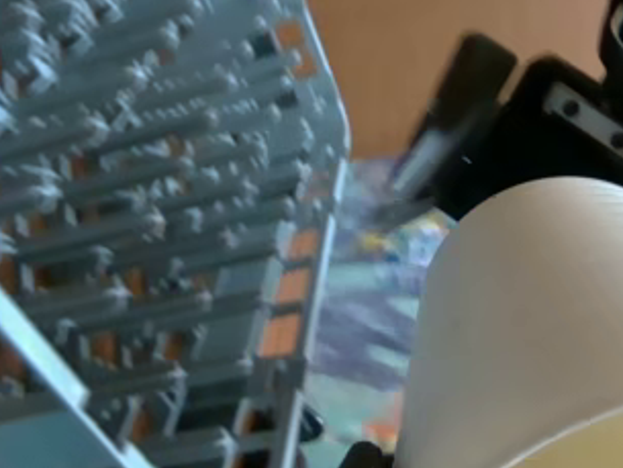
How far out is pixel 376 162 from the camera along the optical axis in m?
0.892

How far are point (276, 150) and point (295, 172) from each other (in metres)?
0.083

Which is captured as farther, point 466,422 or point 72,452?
point 72,452

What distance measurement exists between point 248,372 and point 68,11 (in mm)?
249

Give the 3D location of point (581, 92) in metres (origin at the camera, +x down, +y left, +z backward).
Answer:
(-0.050, -0.095, -0.225)

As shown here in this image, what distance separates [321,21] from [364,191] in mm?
240

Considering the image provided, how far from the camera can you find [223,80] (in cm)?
44.7

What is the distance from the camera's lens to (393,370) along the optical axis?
112.0 cm

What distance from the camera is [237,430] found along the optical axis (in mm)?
422

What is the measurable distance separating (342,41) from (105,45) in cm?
42.8

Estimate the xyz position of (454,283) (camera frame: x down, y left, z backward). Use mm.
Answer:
(8, -24, -107)

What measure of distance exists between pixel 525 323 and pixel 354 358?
1.056 metres

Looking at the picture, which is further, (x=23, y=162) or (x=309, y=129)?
(x=309, y=129)

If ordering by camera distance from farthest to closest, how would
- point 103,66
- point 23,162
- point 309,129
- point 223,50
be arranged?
1. point 309,129
2. point 223,50
3. point 103,66
4. point 23,162

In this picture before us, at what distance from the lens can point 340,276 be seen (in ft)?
3.331

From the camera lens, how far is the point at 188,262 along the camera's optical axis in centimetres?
48.7

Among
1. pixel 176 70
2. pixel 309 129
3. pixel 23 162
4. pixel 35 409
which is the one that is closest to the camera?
pixel 35 409

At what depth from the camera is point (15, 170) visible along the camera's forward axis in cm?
33.6

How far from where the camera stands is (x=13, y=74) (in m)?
0.383

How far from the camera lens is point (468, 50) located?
8.28 inches

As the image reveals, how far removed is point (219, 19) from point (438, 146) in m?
0.471

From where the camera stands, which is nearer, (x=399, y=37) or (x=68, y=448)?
(x=68, y=448)

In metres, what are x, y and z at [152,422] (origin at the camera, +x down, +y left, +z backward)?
(0.120, 0.100, -0.440)
